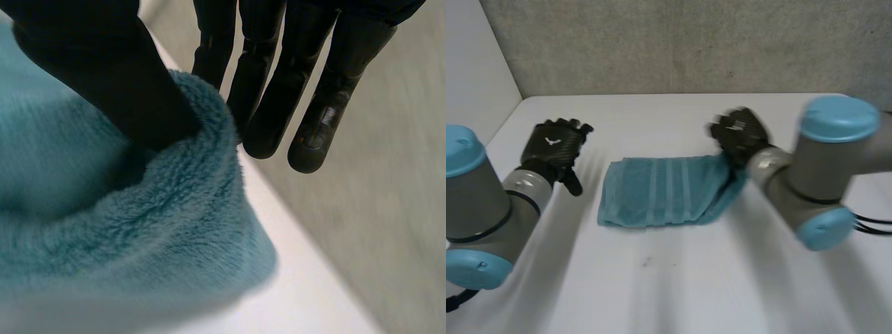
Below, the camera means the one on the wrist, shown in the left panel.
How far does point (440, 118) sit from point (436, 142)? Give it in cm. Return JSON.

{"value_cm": 4.3}

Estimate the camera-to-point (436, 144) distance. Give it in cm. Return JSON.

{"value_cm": 48.1}

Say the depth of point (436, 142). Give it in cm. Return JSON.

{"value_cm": 48.1}

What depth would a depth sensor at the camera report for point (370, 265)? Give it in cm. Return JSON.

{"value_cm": 53.0}

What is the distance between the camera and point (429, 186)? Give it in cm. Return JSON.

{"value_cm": 48.4}

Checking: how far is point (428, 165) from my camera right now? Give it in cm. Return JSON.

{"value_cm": 48.6}

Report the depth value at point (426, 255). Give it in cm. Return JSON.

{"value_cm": 48.5}

